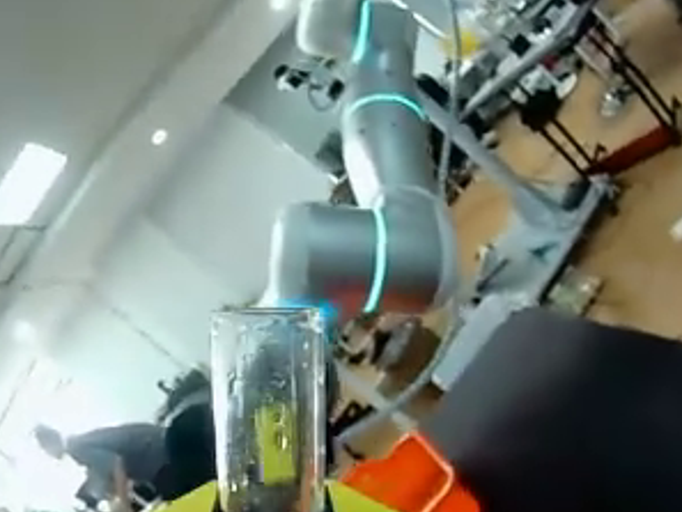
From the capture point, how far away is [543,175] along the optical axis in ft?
10.080

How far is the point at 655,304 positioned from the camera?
55.71 inches

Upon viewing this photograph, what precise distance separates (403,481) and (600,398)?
0.252 m

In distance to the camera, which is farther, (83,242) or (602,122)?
(83,242)

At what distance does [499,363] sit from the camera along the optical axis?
631 millimetres

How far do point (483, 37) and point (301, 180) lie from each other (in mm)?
2462

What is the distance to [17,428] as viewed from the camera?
4650mm

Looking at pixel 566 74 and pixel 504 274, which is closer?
pixel 504 274

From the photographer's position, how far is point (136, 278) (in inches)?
194.84

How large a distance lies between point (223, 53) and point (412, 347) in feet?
10.909

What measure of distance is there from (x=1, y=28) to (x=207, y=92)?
3.004m

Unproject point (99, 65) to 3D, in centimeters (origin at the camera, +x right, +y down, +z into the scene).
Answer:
(-147.2, -125.5, 266.0)

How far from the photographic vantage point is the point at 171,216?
5026 mm

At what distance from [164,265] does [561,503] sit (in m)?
5.085

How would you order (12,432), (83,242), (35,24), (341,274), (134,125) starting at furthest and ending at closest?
(12,432), (83,242), (134,125), (35,24), (341,274)

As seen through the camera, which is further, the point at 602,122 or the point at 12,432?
the point at 12,432

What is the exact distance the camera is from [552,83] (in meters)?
3.834

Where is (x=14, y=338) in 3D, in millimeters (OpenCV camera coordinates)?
(-3064, 735, 3825)

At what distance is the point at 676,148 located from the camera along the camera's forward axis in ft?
5.945

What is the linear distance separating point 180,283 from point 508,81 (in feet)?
13.045

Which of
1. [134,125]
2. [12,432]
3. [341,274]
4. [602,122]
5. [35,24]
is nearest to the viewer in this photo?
[341,274]

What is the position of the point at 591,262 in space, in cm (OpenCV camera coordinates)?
(109.6, 0.6, 193.5)

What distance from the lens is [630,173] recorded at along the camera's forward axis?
2071 millimetres
